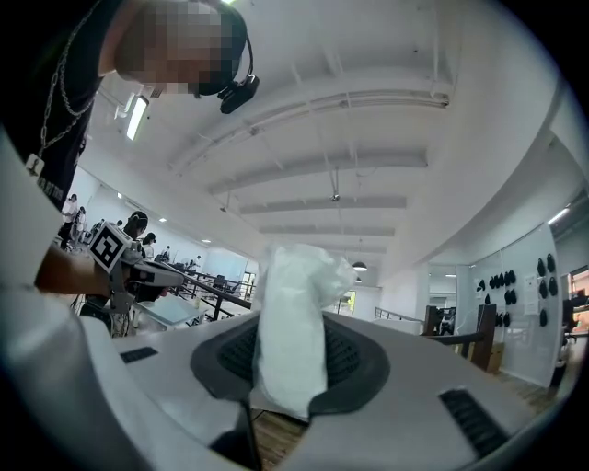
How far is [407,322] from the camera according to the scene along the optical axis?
5.799 feet

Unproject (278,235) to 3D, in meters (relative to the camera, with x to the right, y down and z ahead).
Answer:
(-0.709, -0.159, 6.130)

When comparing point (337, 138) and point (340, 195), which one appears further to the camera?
point (340, 195)

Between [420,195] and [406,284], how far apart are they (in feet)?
8.08

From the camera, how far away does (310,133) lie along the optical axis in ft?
6.69

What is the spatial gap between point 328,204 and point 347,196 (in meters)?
0.61

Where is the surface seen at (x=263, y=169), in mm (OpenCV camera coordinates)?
(-718, -1614, 3025)

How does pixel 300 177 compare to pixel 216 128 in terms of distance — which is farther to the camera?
pixel 300 177

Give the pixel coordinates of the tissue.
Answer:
(297, 281)

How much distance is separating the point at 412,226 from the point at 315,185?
8.433ft

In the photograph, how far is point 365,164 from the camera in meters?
2.22

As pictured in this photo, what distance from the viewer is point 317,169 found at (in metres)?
2.61

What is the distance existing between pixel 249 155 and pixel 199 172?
1803mm

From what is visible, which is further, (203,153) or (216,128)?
(203,153)

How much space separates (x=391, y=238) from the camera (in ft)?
14.69

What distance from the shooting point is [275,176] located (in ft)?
9.81

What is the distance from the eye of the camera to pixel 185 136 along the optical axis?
198.7cm

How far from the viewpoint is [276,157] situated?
8.723 ft
